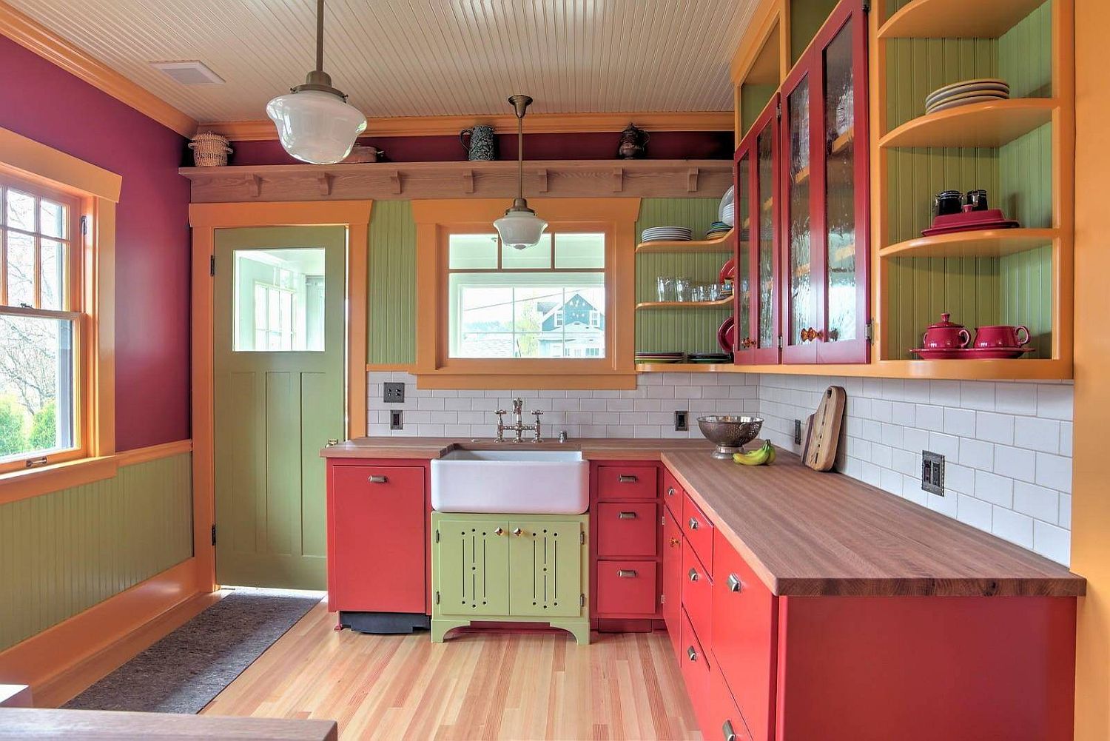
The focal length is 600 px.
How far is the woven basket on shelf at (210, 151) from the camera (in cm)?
329.1
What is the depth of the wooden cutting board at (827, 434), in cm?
227.7
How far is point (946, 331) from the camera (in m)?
1.310
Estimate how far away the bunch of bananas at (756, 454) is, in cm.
237.5
